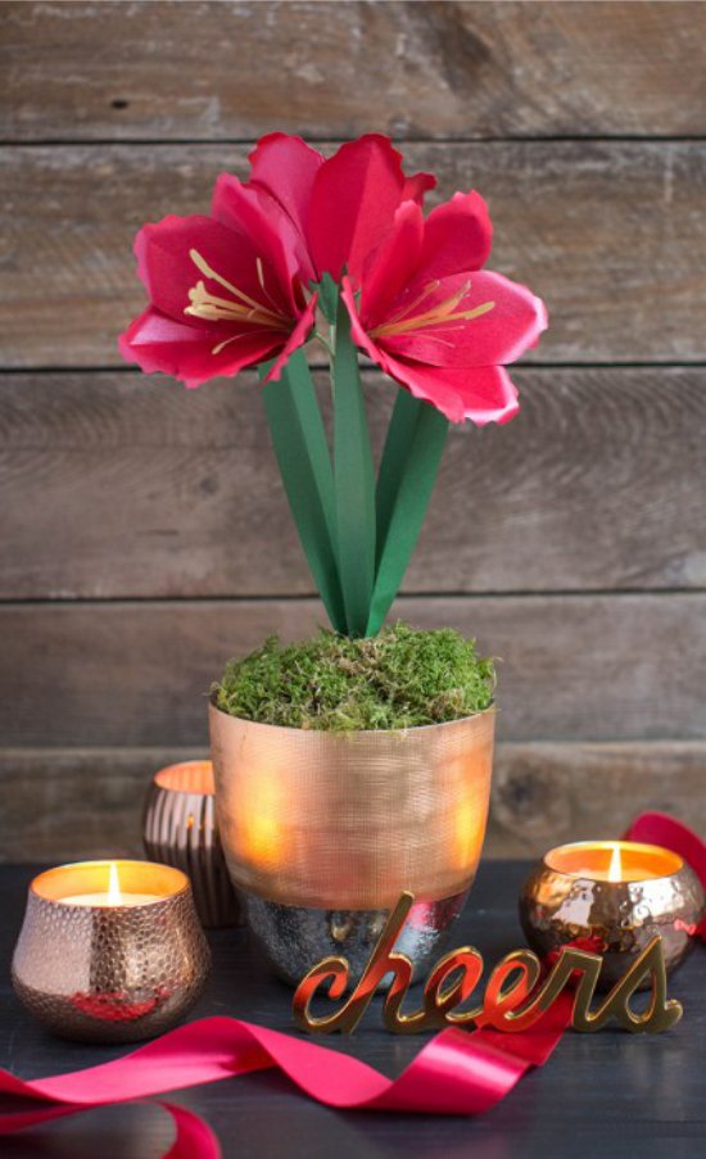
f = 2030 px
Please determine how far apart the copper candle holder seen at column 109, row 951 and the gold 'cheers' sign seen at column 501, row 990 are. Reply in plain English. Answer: Between the copper candle holder seen at column 109, row 951 and the gold 'cheers' sign seen at column 501, row 990, the distance is 219 mm.
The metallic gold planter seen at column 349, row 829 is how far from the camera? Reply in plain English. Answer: In this image, the depth of the metallic gold planter seen at column 349, row 829 is roughly 1049 mm.
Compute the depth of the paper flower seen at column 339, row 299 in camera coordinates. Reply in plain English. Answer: The paper flower seen at column 339, row 299 appears at a camera distance of 1040 mm.
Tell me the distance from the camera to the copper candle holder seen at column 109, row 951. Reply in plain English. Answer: The range from the camera to the copper candle holder seen at column 109, row 951 is 1015 mm.
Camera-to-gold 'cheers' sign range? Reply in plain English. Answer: The distance from the camera to the gold 'cheers' sign is 1093 mm.
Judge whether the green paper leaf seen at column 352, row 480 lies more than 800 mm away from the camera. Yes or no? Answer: yes
